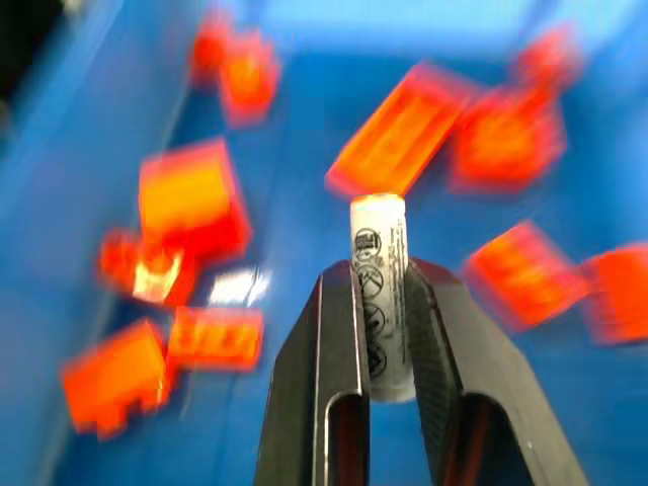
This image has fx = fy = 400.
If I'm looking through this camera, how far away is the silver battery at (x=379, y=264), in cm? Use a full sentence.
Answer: The camera is separated from the silver battery at (x=379, y=264) by 9.5 cm.
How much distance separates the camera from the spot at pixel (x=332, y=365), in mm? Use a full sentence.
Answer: Along the camera's viewing axis, the spot at pixel (x=332, y=365) is 63 mm out.
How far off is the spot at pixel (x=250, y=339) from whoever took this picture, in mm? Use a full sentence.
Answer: The spot at pixel (x=250, y=339) sits 153 mm from the camera.
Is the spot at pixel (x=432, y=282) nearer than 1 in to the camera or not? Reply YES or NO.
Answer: NO
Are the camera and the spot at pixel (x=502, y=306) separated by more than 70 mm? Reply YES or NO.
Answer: YES
